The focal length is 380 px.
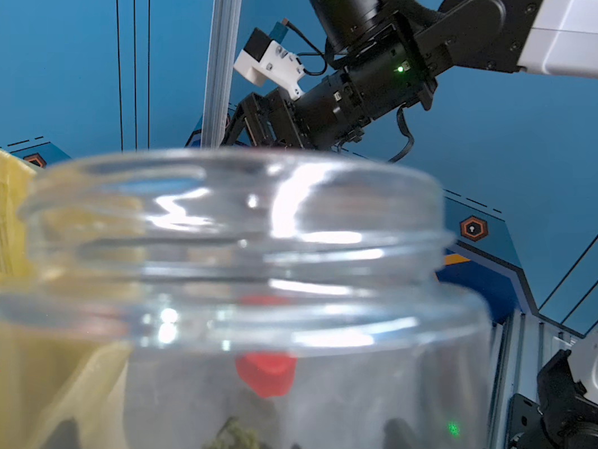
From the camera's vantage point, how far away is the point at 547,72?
1.047 feet

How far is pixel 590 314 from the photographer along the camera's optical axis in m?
0.72

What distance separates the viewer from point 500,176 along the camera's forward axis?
707 mm

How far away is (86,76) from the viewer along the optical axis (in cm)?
59.2

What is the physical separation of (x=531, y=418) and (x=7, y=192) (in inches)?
25.99

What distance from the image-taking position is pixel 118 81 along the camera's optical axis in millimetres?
650

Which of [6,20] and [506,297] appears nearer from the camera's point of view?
[6,20]

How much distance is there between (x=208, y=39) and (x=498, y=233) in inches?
26.60

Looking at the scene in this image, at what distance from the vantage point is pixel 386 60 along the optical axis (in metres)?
0.35

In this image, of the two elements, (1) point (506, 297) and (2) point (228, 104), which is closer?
(1) point (506, 297)

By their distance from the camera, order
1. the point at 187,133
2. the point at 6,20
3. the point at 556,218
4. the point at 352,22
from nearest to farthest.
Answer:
the point at 352,22 < the point at 6,20 < the point at 556,218 < the point at 187,133

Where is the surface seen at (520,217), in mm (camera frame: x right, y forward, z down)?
(363, 713, -9)

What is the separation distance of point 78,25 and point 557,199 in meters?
0.80

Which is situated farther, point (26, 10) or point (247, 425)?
point (26, 10)

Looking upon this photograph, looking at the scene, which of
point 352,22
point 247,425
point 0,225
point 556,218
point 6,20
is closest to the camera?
point 247,425

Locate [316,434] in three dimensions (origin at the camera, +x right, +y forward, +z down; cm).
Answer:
(0.3, 6.8, 3.6)

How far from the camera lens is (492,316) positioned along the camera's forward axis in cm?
79.0

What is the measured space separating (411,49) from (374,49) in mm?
30

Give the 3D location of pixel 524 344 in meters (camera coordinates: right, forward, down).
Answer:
(0.363, 0.693, 0.188)

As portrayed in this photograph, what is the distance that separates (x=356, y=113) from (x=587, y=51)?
15.9cm

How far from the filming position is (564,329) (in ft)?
2.44

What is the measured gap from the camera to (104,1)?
57.2cm

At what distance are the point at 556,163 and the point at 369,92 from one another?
45.0cm
